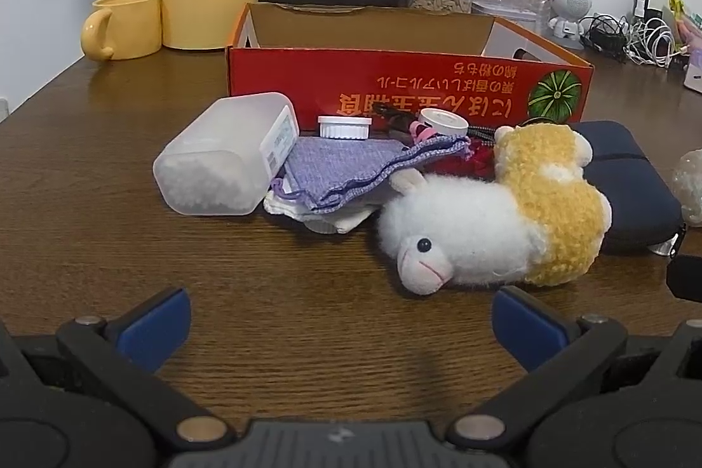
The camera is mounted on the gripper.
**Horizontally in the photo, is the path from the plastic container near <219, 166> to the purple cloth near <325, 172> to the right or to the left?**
Right.

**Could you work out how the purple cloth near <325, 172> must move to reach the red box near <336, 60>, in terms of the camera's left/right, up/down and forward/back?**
Right by 0.5 centimetres; up by 8.6 centimetres; forward by 7.3 centimetres.

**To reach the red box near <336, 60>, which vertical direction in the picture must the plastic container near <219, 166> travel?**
Up.

